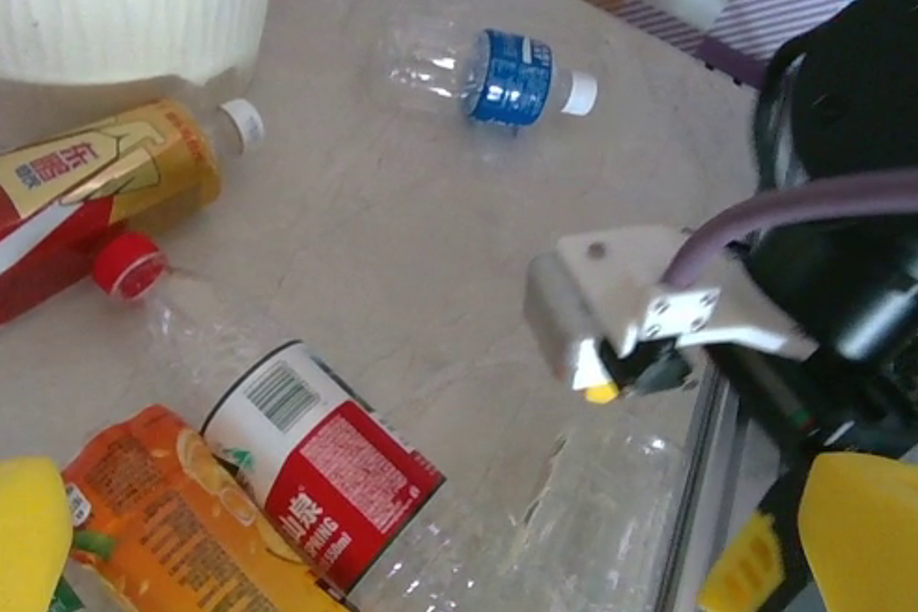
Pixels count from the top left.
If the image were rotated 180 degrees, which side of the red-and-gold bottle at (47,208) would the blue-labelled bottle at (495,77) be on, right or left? Left
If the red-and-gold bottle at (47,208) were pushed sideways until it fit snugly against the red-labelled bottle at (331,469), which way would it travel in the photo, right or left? Right
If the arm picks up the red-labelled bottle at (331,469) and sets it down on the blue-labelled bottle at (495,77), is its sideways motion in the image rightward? Yes
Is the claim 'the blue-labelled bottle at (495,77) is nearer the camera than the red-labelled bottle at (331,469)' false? Yes
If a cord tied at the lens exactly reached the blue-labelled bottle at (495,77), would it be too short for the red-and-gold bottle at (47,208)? No
